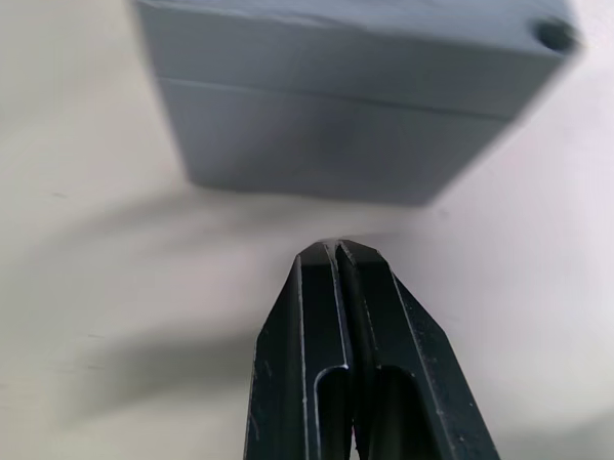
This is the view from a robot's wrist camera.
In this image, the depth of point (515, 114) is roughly 78 millimeters.
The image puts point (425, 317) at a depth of 68 millimeters.
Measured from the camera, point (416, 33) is 62 millimeters away.
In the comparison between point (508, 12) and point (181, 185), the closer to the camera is point (508, 12).
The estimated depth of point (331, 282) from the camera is 73 millimeters.
